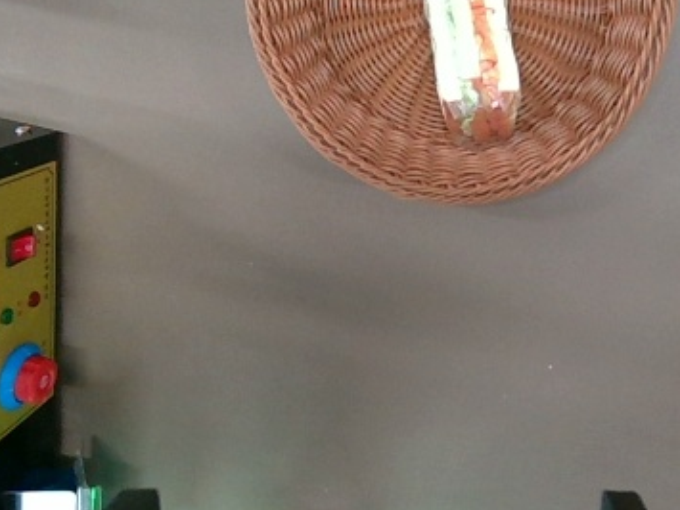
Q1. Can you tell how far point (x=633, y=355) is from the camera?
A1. 23.8 in.

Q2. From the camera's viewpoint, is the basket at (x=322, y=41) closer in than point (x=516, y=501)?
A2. Yes.

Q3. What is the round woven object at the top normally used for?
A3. It is normally used for holding or carrying things such as food.

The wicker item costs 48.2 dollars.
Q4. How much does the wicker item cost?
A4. 48.2 dollars

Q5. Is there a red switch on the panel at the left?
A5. Yes, there is a red switch on the panel.

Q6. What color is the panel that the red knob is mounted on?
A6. Yellow

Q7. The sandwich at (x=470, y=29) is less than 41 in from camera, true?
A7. Yes.

